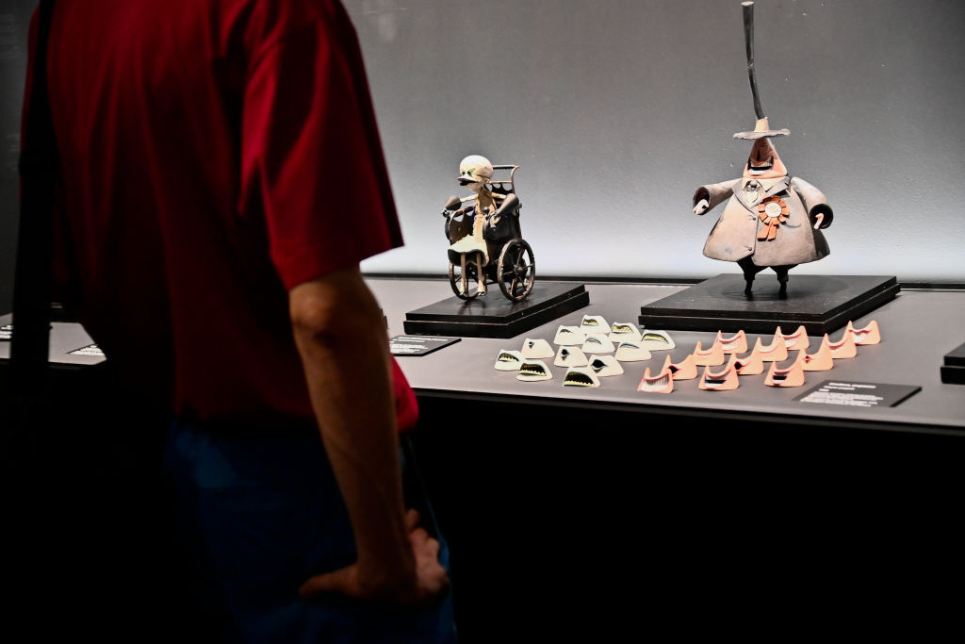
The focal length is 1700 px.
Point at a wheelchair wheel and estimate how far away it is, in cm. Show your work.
Pixel: (516, 270)
Endpoints: (515, 301), (517, 239)
Apparent span = sqrt((517 - 515)**2 + (301 - 239)**2) = 62 px
Real span ~ 9.3 cm
Depth = focal length * real span / apparent span = 1700 * 9.3 / 62 = 255.0 cm
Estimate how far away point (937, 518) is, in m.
1.834
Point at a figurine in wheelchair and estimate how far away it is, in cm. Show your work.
Pixel: (486, 234)
Endpoints: (477, 155), (506, 295)
Apparent span = sqrt((506 - 477)**2 + (295 - 155)**2) = 143 px
Real span ~ 21.3 cm
Depth = focal length * real span / apparent span = 1700 * 21.3 / 143 = 253.2 cm
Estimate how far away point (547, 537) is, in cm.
214.4
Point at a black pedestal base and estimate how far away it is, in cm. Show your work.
Pixel: (769, 306)
Endpoints: (640, 314), (896, 292)
Apparent span = sqrt((896 - 640)**2 + (314 - 292)**2) = 257 px
Real span ~ 35.5 cm
Depth = focal length * real span / apparent span = 1700 * 35.5 / 257 = 234.8 cm
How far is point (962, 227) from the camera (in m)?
2.497
